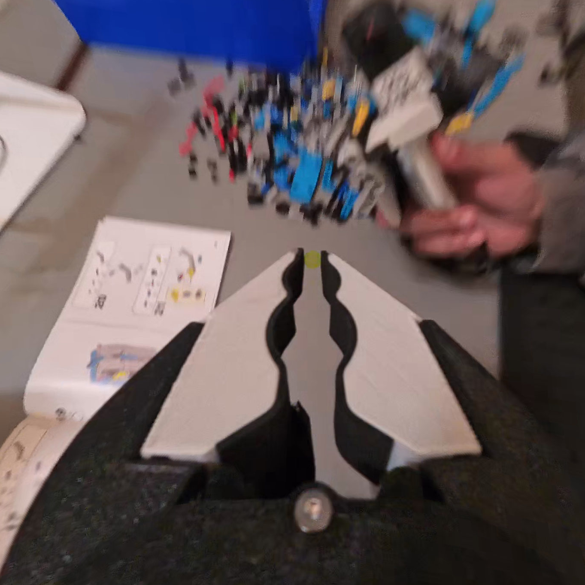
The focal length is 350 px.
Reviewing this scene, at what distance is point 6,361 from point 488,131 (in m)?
0.538

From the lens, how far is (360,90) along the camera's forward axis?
1.292 feet

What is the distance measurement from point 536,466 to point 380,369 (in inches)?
1.32

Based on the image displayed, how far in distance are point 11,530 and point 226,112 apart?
414 mm

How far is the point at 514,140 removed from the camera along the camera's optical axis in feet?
1.179

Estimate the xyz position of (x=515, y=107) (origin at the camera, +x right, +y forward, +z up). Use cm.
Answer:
(27.4, 39.5, 22.7)

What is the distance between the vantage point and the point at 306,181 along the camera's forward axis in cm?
36.0

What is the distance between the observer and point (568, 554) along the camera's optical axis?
0.157 feet

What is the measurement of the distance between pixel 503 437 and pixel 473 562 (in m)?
0.026

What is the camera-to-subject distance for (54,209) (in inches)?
14.30

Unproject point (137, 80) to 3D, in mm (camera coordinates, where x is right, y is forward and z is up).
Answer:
(-178, 416, 251)

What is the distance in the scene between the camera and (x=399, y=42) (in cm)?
24.6

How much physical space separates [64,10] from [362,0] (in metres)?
0.361

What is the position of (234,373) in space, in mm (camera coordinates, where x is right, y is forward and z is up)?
(-12, 81, -18)

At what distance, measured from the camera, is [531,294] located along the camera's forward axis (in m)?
0.303

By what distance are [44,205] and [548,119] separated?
0.568 meters

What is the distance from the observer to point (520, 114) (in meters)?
0.391

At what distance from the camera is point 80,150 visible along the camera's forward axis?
386 millimetres
